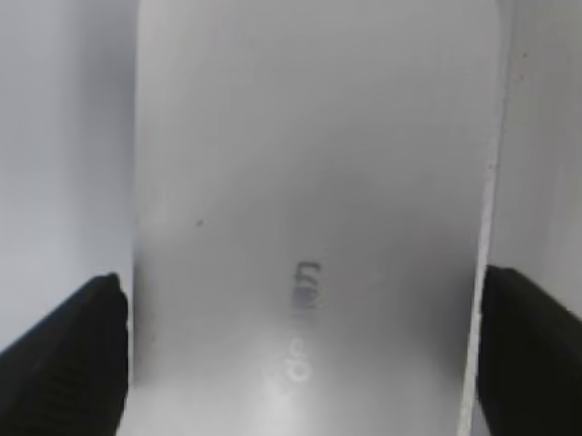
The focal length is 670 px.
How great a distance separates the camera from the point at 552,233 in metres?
0.160

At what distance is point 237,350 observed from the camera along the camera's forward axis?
0.111 meters

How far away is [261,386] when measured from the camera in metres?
0.112

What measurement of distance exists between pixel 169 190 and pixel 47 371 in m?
0.032

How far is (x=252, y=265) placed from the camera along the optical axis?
107 millimetres

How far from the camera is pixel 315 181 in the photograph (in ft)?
0.343

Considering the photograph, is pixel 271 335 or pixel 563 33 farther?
pixel 563 33

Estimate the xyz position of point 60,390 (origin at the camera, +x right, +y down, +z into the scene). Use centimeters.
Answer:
(-3.0, 2.3, 9.1)

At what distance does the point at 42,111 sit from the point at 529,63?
10.8 cm

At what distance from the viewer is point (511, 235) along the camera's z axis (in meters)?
0.160

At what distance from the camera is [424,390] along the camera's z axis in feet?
0.377

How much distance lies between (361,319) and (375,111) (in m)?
0.034

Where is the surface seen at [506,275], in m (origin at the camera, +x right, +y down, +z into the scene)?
(0.037, 0.010, 0.116)

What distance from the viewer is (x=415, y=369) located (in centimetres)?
11.4

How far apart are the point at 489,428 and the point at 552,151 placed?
0.225ft

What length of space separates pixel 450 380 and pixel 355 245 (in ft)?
0.097

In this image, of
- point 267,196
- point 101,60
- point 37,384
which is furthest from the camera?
point 101,60

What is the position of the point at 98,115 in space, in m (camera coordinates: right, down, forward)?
(-0.042, -0.022, 0.146)

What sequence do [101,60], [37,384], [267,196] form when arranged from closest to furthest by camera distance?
1. [37,384]
2. [267,196]
3. [101,60]

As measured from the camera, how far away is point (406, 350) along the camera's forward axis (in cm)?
11.2

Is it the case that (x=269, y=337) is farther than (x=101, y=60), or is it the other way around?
(x=101, y=60)

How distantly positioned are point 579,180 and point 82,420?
11.9 cm

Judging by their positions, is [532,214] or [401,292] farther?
[532,214]
